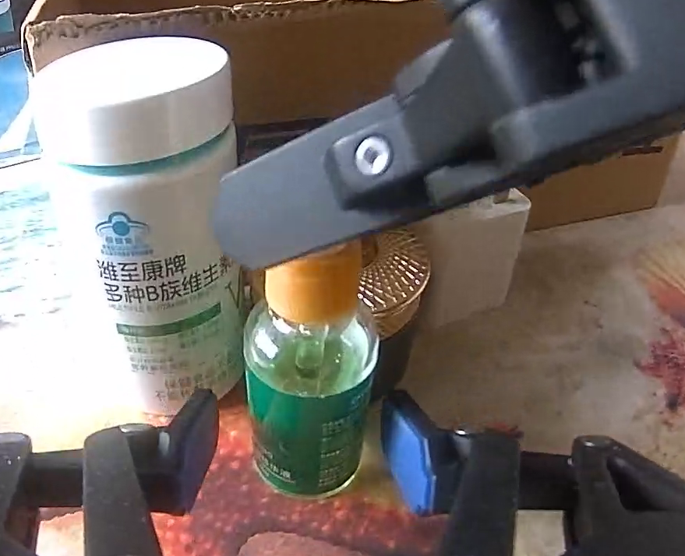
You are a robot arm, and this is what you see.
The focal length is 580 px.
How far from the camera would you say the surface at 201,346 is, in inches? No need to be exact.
About 7 in.
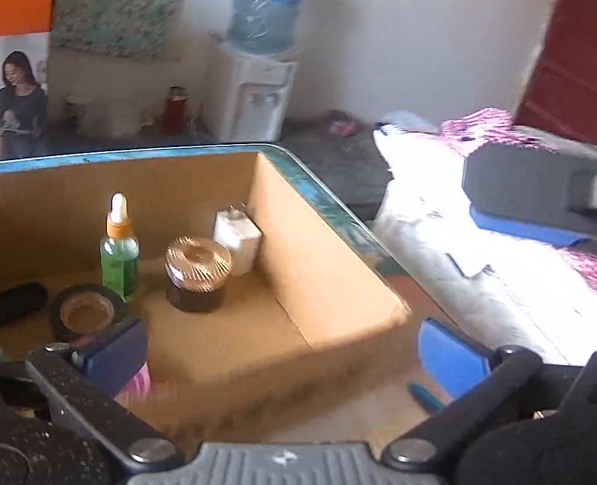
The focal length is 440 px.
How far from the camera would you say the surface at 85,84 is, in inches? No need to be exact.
About 59 in.
